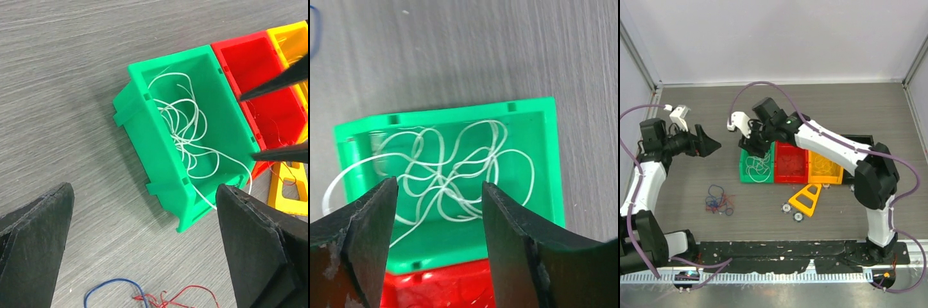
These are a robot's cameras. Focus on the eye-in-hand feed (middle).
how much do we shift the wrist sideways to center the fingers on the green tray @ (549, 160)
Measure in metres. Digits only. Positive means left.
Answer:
-0.086
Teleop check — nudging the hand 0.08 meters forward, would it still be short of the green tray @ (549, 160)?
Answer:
nope
